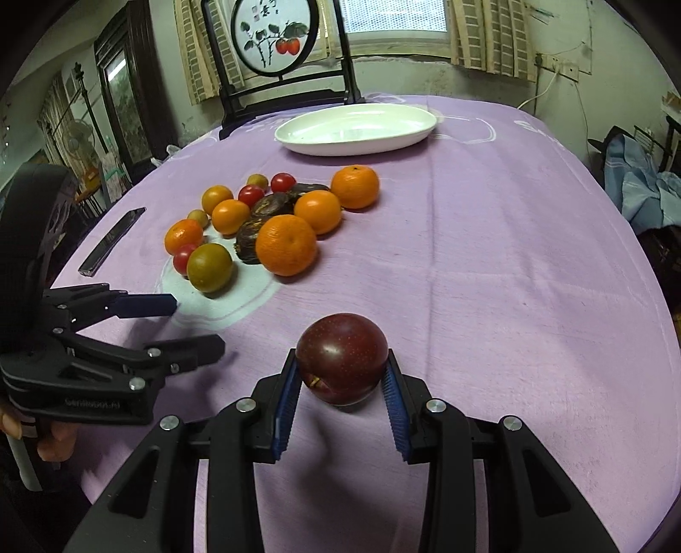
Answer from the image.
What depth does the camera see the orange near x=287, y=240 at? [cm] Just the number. 17
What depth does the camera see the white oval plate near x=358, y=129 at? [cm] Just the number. 39
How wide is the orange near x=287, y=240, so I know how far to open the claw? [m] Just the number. 0.04
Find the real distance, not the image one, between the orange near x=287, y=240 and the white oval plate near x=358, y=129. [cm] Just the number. 33
